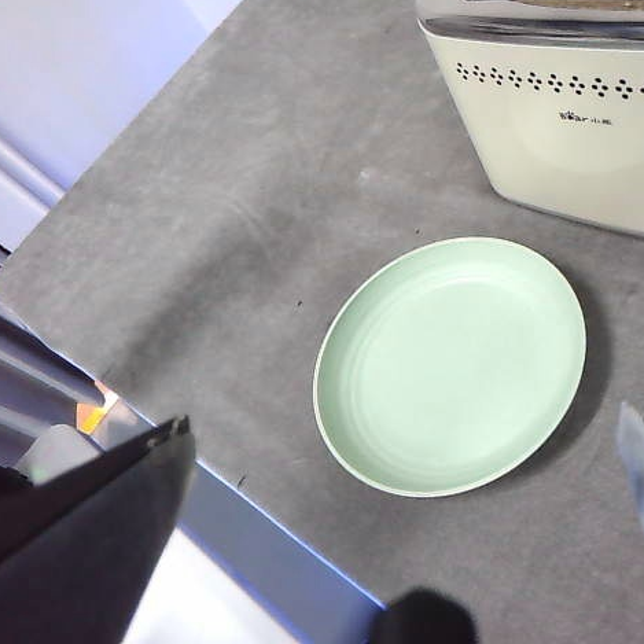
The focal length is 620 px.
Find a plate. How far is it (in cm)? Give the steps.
Position in the image: (452, 356)
Edges: (347, 469), (551, 265)
Size in pixels = √((551 - 347)² + (469 - 265)²) = 288 px
True size ≈ 19.6 cm
Depth = focal length · true size / size in pixels = 620 · 19.6 / 288 = 42.2 cm
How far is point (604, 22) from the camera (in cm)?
30.2
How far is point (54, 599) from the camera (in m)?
0.086
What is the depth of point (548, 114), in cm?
36.7
